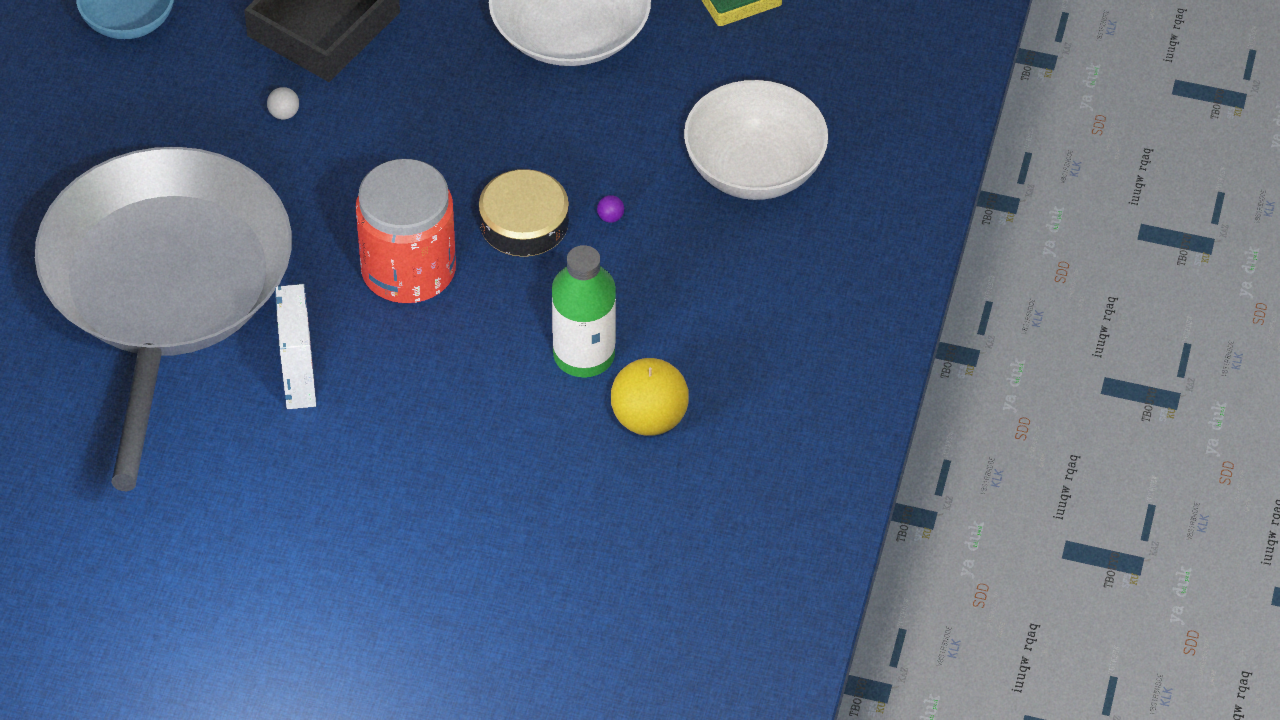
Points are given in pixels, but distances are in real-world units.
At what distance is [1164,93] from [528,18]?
126.6 cm

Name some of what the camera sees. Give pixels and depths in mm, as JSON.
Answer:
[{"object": "jar", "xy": [406, 231], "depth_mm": 3422}, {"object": "ball", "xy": [283, 103], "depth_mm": 3619}]

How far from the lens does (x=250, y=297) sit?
350.7cm

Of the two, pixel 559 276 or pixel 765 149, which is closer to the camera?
pixel 559 276

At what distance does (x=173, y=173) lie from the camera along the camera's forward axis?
3570mm

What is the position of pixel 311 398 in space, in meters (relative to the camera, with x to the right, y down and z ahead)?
(-0.302, 0.035, 3.425)

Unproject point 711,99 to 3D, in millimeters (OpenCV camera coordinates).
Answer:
(69, -252, 3605)

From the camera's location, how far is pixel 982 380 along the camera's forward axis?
175.09 inches

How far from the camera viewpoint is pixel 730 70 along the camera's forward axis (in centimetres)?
368.6

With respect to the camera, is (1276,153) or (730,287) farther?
(1276,153)

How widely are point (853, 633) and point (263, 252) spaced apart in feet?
2.264

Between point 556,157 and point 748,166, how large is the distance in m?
0.186

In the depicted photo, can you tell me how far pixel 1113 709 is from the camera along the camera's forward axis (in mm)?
4175

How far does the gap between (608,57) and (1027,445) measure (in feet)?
3.082

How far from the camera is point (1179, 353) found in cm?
447.4

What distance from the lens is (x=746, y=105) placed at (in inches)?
142.69

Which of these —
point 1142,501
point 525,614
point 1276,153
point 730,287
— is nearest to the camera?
point 525,614

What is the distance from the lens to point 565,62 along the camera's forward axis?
3.637 metres
